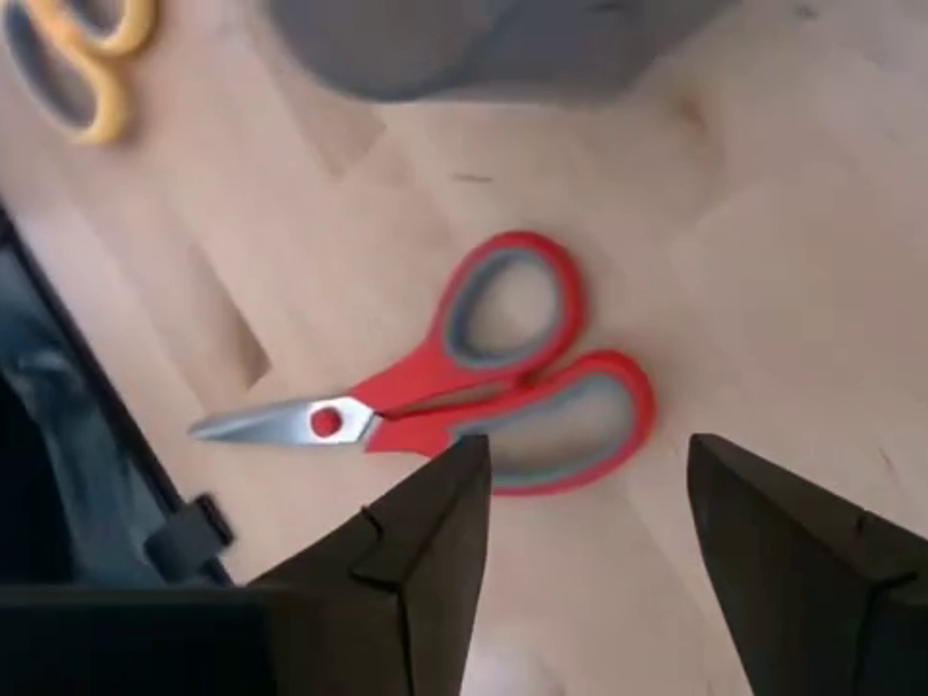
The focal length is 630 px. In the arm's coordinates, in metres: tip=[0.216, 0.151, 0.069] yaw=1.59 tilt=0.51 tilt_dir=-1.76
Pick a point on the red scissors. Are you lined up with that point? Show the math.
Red scissors: at (379, 416)
Going straight down, the gripper lands at: (691, 362)
Gap right in the image ≈ -0.104 m
Gap up in the image ≈ -0.032 m
Image right, in the arm's axes = (cos(yaw), sin(yaw)) = (cos(1.59), sin(1.59)) = (-0.019, 1.000)
Image up, in the arm's axes = (-sin(yaw), cos(yaw)) = (-1.000, -0.019)
Move = gap right × image right + gap up × image up = -0.104 × (-0.019, 1.000) + (-0.032) × (-1.000, -0.019) = (0.034, -0.103) m
New position = tip + move = (0.216, 0.151) + (0.034, -0.103) = (0.250, 0.048) m
Length of the move = √(0.034² + (-0.103)²) = 0.108 m
Lined up (within 0.02 m)? 0.108 ≥ 0.02, so no
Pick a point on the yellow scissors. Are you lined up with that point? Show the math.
Yellow scissors: at (70, 39)
Going straight down, the gripper lands at: (691, 362)
Gap right in the image ≈ -0.242 m
Gap up in the image ≈ 0.101 m
Image right, in the arm's axes = (cos(yaw), sin(yaw)) = (cos(1.59), sin(1.59)) = (-0.019, 1.000)
Image up, in the arm's axes = (-sin(yaw), cos(yaw)) = (-1.000, -0.019)
Move = gap right × image right + gap up × image up = -0.242 × (-0.019, 1.000) + 0.101 × (-1.000, -0.019) = (-0.096, -0.244) m
New position = tip + move = (0.216, 0.151) + (-0.096, -0.244) = (0.120, -0.093) m
Length of the move = √((-0.096)² + (-0.244)²) = 0.262 m
Lined up (within 0.02 m)? 0.262 ≥ 0.02, so no
